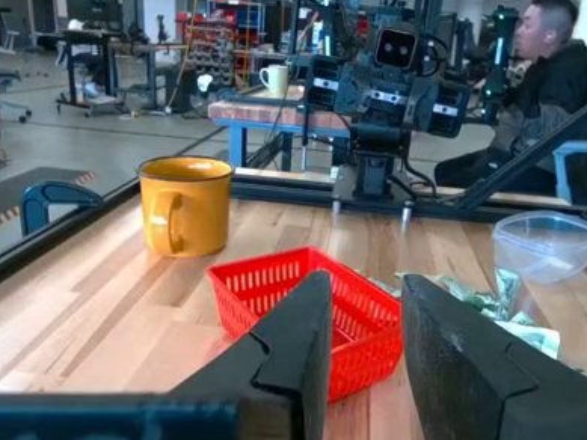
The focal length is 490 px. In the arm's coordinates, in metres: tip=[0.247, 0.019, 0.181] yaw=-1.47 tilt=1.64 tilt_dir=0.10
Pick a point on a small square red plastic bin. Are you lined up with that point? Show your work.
Small square red plastic bin: at (255, 281)
Spot straight below the gripper: below the picture
Error right in the picture: about -0.068 m
Error up in the picture: about 0.311 m
Picture right, in the arm's axes = (cos(yaw), sin(yaw)) = (cos(-1.47), sin(-1.47)) = (0.101, -0.995)
Picture up, in the arm's axes = (-sin(yaw), cos(yaw)) = (0.995, 0.101)
Move = error right * picture right + error up * picture up = -0.068 * (0.101, -0.995) + 0.311 * (0.995, 0.101) = (0.303, 0.099) m
Goal = tip + move = (0.247, 0.019) + (0.303, 0.099) = (0.550, 0.118) m
Distance to move = sqrt(0.303^2 + 0.099^2) = 0.319 m
Lined up (within 0.02 m)? 0.319 >= 0.02, so no
